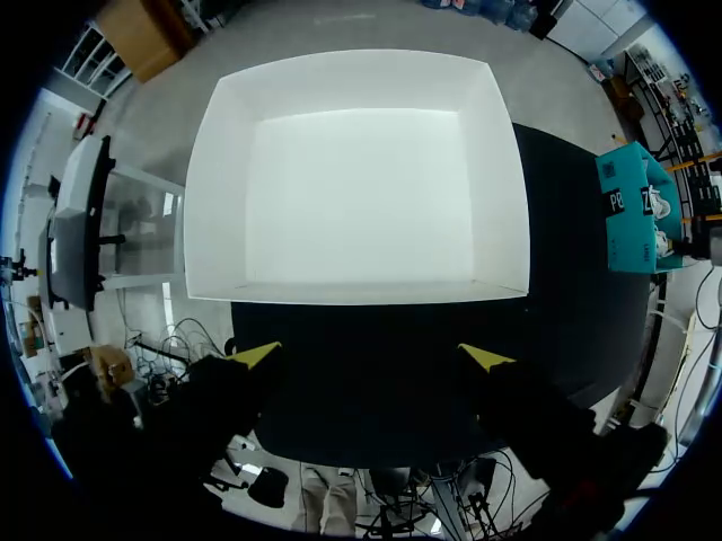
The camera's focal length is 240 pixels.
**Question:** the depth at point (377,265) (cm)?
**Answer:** approx. 35.0 cm

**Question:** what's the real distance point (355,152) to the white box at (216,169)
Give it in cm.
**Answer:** approx. 21.4 cm

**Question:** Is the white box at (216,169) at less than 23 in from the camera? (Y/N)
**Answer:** Y

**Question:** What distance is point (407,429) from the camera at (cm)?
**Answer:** approx. 35.8 cm

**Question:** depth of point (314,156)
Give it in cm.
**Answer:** approx. 34.7 cm

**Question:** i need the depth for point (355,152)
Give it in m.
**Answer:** approx. 0.345 m

